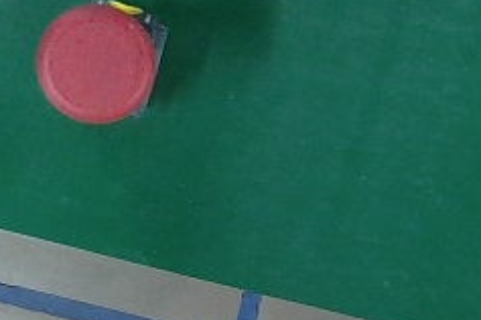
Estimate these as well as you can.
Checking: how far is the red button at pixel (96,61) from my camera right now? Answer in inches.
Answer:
About 12.3 in
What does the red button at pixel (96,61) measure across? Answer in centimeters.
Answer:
About 3.9 cm
